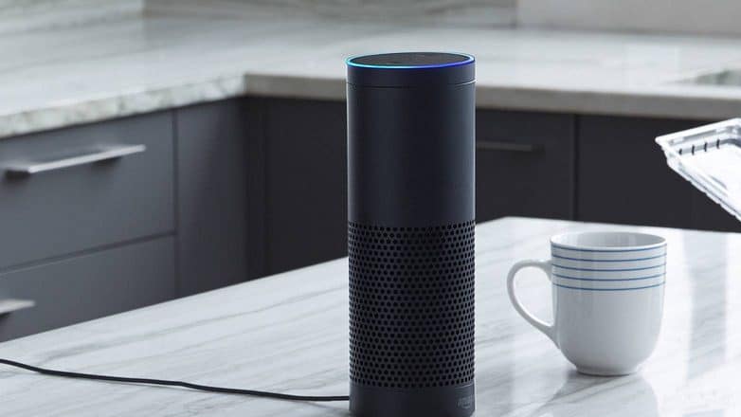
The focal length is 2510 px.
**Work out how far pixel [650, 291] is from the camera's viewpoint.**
Pixel [650, 291] has a depth from the camera of 1.79m.

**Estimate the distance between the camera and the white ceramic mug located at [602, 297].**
The depth of the white ceramic mug located at [602, 297] is 1.79m.

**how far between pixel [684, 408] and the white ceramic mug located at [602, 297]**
Straight-line distance, pixel [684, 408] to the white ceramic mug located at [602, 297]: 0.11m.

